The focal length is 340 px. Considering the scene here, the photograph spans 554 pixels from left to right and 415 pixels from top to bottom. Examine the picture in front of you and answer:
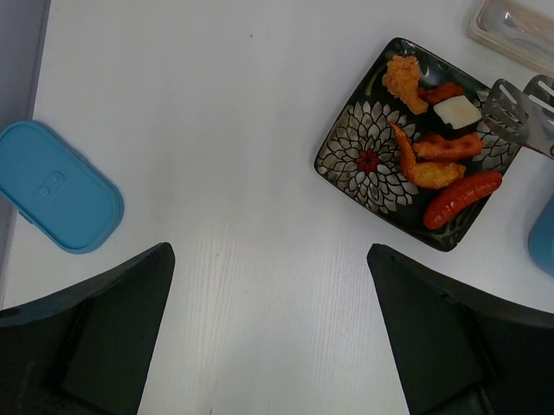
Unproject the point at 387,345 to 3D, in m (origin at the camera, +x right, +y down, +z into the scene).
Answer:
(0.131, 0.162, 0.403)

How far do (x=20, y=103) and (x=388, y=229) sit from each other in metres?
0.493

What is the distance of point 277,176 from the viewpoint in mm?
414

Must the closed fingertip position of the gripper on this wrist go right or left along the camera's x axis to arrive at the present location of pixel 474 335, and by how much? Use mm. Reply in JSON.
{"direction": "right", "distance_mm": 45}

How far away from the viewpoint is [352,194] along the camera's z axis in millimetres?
386

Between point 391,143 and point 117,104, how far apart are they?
344 mm

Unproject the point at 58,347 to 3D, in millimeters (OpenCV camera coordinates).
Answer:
(-47, 29, 71)

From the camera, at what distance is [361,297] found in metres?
0.406

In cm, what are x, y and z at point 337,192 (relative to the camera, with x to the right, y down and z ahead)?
(7.1, -2.2, 41.0)

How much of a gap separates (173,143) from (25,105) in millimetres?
202

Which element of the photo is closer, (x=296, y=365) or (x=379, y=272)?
(x=379, y=272)

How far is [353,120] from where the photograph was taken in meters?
0.397

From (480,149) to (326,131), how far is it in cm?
17.6

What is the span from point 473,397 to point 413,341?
0.104ft

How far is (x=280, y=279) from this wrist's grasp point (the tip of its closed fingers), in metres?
0.269

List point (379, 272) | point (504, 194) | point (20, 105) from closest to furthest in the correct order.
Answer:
point (379, 272), point (504, 194), point (20, 105)

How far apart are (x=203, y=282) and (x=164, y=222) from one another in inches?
3.49

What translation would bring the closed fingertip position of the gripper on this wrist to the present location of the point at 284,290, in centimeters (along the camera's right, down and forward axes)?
(0.9, 7.7, 26.0)

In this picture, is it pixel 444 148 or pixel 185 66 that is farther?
pixel 185 66

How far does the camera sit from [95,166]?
1.386 ft

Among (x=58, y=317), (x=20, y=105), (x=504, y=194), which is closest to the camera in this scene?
(x=58, y=317)

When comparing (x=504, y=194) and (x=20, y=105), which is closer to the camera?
(x=504, y=194)

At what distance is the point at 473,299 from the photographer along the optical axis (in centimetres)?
8.6

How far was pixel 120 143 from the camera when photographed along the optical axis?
1.385ft

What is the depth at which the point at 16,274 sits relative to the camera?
1.384ft

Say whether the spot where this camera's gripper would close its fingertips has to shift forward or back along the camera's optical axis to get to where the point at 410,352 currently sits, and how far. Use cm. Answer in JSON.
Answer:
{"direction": "back", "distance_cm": 4.0}

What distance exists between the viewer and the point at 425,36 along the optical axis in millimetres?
411
